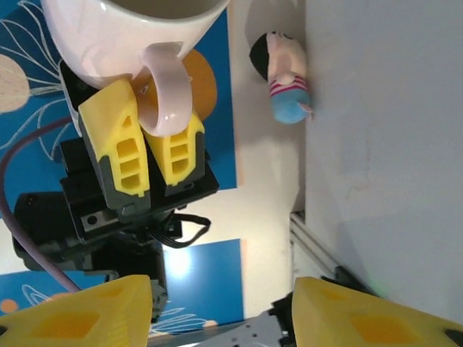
Direction in the image for moving the handle to the mug? Answer up or down.

up

Can you tell if your hand is to the right of the mug?

yes

In this photo, is the handle on the right or the left side of the gripper?

left

